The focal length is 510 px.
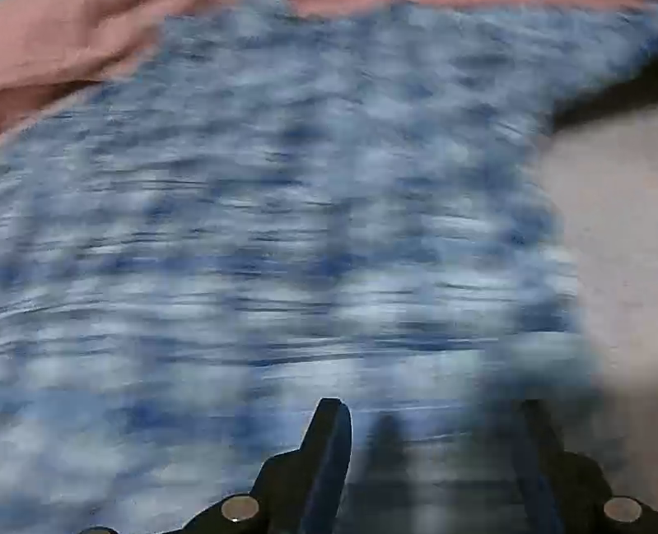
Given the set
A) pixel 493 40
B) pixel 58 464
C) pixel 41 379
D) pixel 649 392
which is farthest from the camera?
pixel 493 40

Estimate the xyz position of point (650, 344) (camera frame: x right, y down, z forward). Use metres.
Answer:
(0.106, 0.026, 0.143)

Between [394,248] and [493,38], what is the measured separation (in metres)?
0.225

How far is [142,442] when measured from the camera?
17.1cm

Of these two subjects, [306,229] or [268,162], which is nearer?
[306,229]

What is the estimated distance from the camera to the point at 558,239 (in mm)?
191

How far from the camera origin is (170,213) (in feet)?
0.947

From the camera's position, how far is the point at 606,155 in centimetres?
22.6

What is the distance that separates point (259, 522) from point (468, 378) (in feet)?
0.308

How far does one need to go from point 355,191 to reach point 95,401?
160mm

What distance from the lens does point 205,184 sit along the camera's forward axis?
0.306 meters

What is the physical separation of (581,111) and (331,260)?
17.4cm

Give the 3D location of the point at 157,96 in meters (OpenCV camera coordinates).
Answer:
(-0.173, -0.163, 0.458)

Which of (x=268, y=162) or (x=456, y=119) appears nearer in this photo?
(x=456, y=119)

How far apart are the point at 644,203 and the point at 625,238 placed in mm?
28

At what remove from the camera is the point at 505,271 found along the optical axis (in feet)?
0.577

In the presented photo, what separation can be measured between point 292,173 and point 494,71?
142 millimetres

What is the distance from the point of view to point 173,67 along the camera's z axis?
49.4cm

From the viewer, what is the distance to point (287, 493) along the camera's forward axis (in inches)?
3.37

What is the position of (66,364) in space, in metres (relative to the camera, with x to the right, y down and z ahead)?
(-0.125, 0.043, 0.211)

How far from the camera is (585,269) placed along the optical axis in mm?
176

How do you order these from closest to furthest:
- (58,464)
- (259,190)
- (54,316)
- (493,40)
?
(58,464) → (54,316) → (259,190) → (493,40)

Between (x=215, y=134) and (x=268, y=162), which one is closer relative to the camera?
(x=268, y=162)
